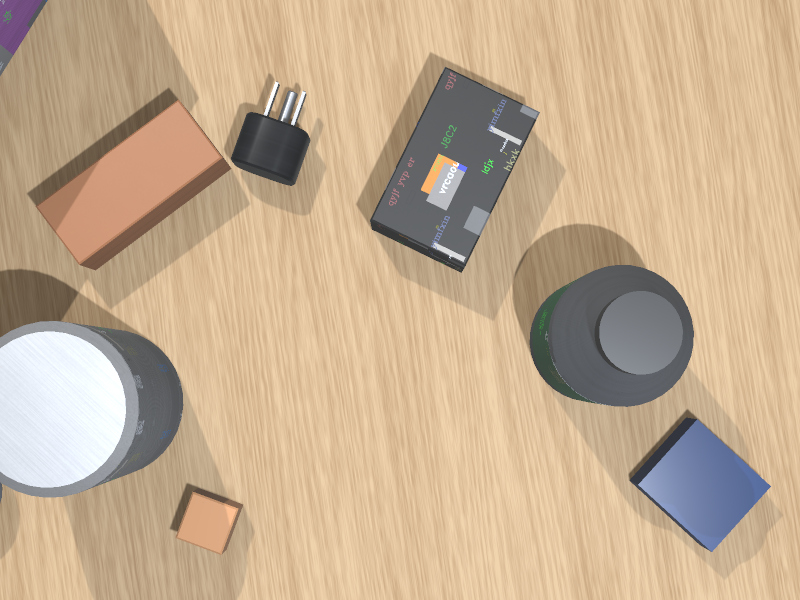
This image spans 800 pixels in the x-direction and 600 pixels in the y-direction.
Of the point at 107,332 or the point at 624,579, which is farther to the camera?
the point at 624,579

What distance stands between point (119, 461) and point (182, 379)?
0.401ft

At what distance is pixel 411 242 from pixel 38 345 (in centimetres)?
17.2

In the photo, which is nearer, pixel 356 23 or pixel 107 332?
pixel 107 332

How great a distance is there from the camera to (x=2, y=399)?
0.55 metres

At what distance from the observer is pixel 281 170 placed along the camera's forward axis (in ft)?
2.12

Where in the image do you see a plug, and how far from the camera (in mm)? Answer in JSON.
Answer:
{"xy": [273, 142], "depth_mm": 646}

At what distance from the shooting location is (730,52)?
2.232 feet

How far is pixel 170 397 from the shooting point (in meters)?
0.63

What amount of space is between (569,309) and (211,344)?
185 mm

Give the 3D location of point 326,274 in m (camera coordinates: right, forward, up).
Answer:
(-0.033, 0.676, 0.012)

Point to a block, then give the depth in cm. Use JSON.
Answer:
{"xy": [209, 521], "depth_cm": 64.9}

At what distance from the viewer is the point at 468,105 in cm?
63.5

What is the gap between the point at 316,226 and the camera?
2.220ft

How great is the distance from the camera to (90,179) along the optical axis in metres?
0.64

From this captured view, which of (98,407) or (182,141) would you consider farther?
(182,141)

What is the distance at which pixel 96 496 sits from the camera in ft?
2.20

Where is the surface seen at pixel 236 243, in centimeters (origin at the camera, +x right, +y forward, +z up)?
(-7.5, 67.6, 2.6)

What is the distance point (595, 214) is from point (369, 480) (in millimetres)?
159
